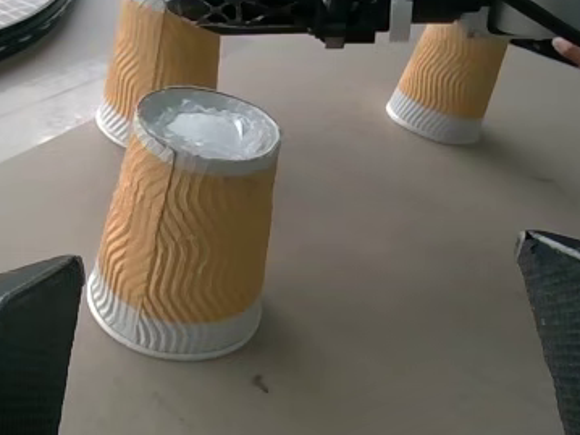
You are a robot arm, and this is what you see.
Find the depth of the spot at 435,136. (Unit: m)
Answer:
Approximately 0.454 m.
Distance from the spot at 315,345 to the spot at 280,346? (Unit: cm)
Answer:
1.5 cm
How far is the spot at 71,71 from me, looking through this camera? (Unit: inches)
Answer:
It's about 15.5 in away.
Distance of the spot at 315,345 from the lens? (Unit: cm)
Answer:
25.3 cm from the camera.
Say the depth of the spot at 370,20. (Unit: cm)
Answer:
The spot at 370,20 sits about 29.5 cm away.
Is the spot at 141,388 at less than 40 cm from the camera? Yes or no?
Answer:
yes
